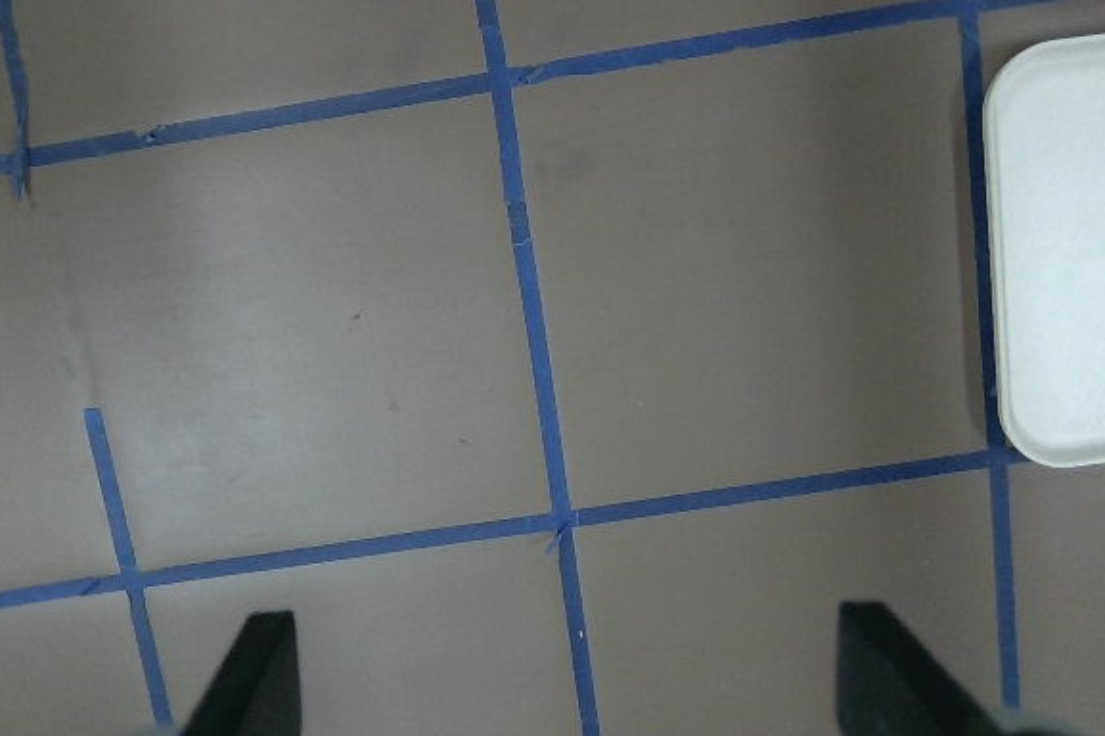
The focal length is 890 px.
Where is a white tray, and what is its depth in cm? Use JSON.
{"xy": [1048, 96], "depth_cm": 45.1}
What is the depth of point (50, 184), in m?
0.465
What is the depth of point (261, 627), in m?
0.138
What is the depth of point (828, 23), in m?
0.448
